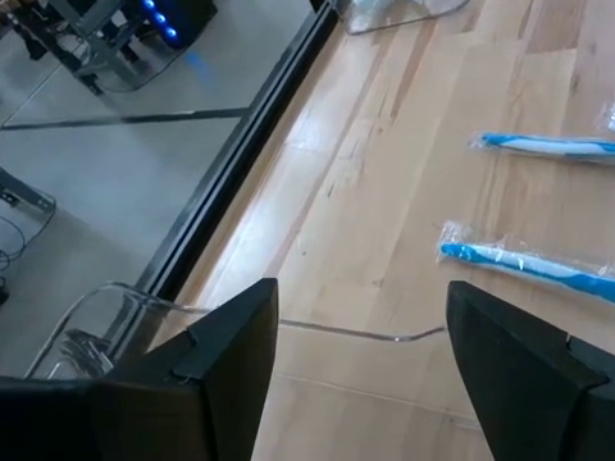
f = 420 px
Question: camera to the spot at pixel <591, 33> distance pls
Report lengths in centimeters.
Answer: approx. 31.9 cm

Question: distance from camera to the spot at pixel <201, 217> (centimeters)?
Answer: approx. 39.5 cm

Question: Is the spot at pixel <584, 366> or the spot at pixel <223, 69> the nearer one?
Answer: the spot at pixel <584, 366>

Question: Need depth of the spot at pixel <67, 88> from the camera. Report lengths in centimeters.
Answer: approx. 421.3 cm

